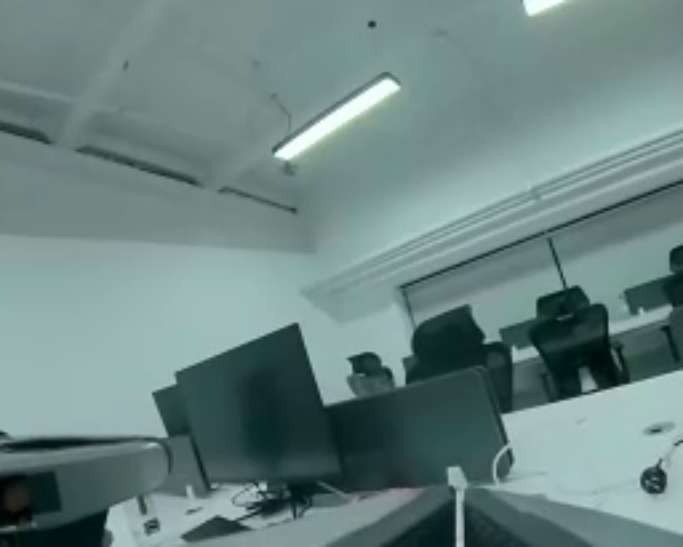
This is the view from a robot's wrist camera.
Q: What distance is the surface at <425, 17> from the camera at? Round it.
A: Approx. 2.85 meters
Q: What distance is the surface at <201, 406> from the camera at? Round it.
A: Approx. 1.21 meters
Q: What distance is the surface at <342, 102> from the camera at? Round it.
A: Approx. 2.89 meters
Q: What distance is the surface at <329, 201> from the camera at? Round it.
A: Approx. 4.80 meters
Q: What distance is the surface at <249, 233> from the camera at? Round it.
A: Approx. 4.51 meters
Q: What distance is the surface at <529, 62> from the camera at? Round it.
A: Approx. 3.29 meters
